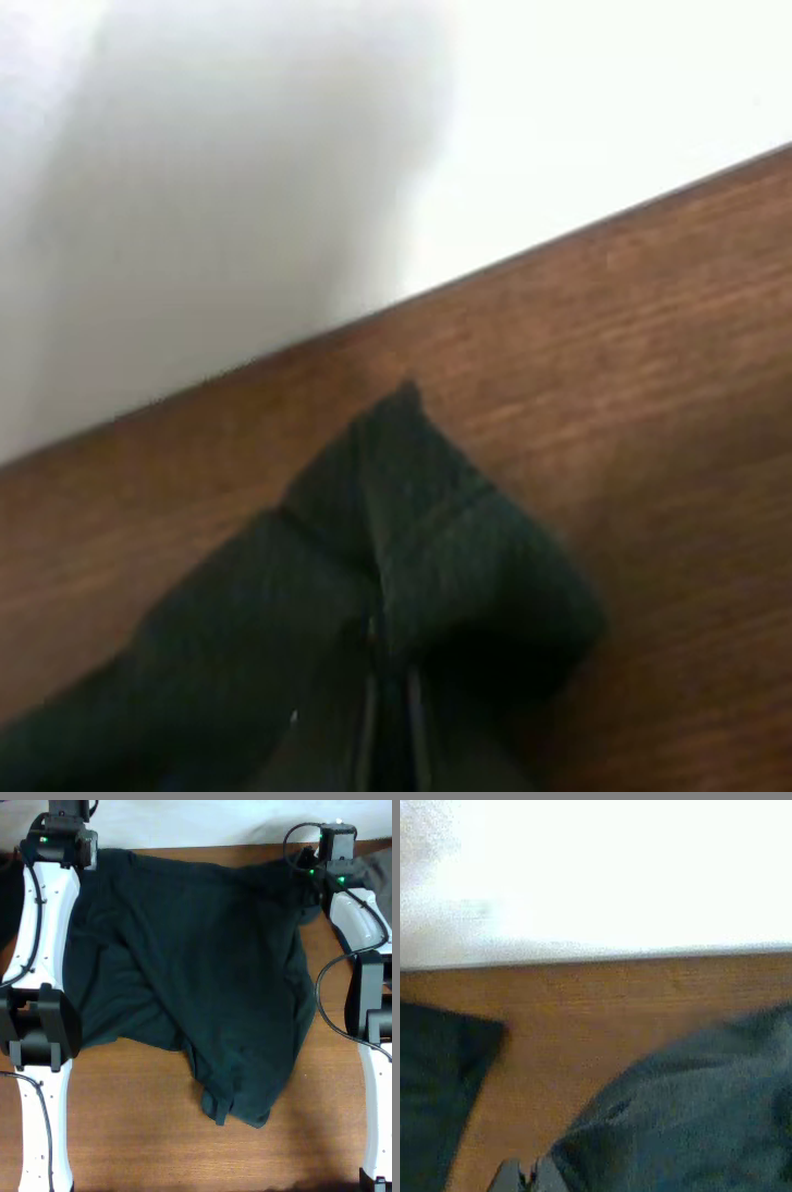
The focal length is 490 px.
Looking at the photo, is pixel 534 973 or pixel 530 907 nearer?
pixel 530 907

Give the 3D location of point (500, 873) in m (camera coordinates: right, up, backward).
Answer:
(-0.041, 0.052, -0.205)

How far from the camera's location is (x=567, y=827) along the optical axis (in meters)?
0.176

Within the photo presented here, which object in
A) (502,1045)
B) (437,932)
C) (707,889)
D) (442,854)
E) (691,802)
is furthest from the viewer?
(502,1045)

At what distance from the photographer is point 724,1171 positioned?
0.758 feet

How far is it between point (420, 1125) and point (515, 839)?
6.72 inches

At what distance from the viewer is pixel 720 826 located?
17.5 centimetres

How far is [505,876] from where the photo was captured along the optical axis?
207mm

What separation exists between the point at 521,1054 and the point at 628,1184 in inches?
3.68

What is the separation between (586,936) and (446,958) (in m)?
0.094

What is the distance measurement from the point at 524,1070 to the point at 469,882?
0.112 m

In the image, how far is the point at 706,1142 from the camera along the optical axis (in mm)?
232

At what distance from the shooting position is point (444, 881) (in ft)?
0.689

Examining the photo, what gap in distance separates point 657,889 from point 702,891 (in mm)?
19

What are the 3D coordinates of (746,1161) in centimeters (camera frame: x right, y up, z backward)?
(6.9, -7.7, -23.2)

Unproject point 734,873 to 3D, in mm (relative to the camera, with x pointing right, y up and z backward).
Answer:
(54, 49, -203)

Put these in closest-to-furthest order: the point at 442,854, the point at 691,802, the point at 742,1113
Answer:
the point at 691,802 → the point at 442,854 → the point at 742,1113

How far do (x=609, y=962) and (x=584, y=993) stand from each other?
23 millimetres

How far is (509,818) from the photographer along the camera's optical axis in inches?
6.75

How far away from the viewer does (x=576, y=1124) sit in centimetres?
25.0

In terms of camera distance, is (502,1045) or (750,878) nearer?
(750,878)

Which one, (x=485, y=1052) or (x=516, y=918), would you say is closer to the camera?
(x=516, y=918)

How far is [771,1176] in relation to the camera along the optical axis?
0.230 metres
